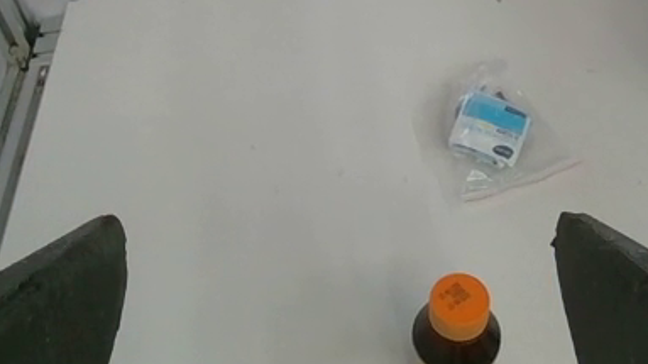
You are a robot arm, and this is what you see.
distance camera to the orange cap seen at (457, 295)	34.2 centimetres
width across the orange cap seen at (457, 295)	2.8 centimetres
